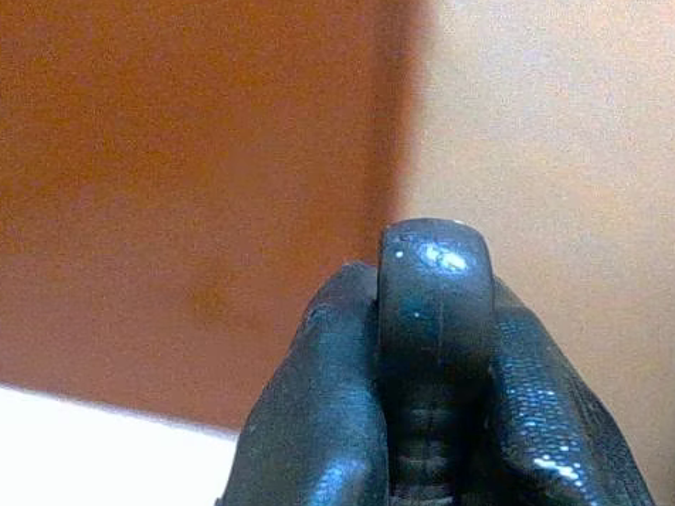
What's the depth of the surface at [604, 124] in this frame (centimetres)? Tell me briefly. The depth of the surface at [604, 124] is 62 centimetres.
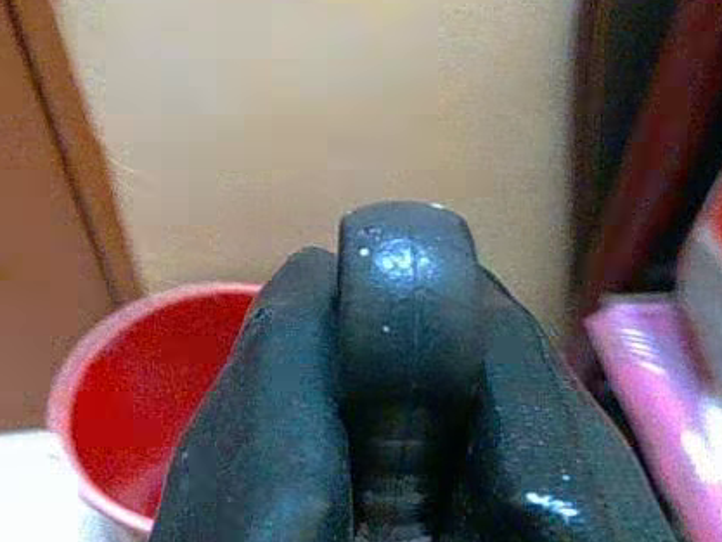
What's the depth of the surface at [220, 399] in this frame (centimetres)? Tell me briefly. The depth of the surface at [220, 399] is 7 centimetres.
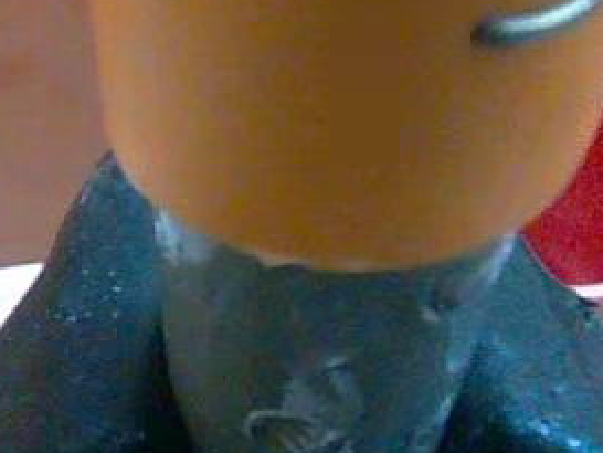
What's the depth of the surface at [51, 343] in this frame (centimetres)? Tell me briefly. The depth of the surface at [51, 343] is 6 centimetres.
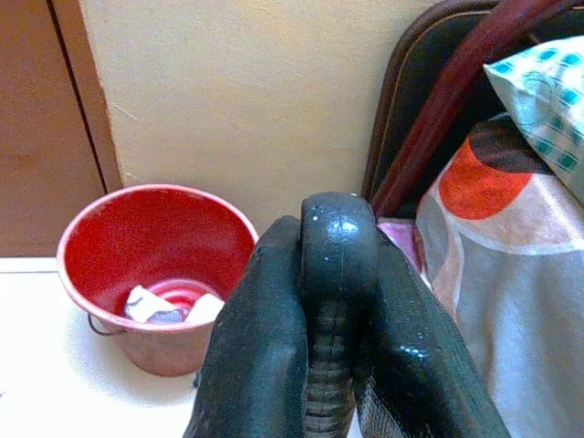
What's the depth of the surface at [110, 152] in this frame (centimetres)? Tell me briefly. The depth of the surface at [110, 152] is 63 centimetres.
